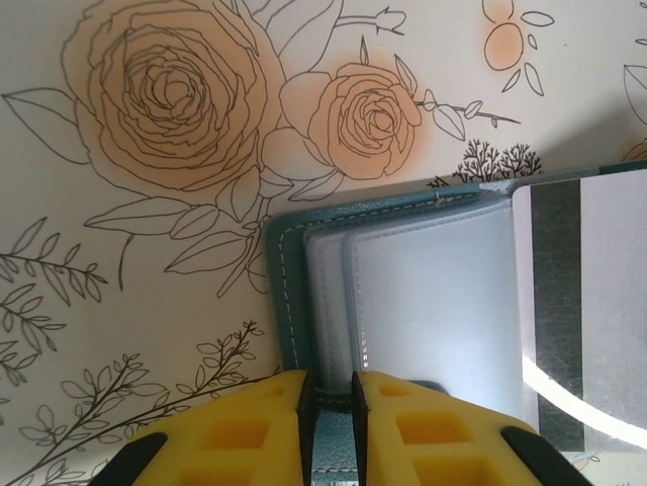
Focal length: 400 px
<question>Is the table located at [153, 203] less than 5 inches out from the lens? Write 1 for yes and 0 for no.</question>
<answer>1</answer>
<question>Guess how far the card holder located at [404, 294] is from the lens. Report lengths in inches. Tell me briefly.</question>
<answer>Depth: 4 inches.</answer>
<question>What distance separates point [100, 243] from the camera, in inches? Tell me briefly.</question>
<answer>3 inches or so.</answer>
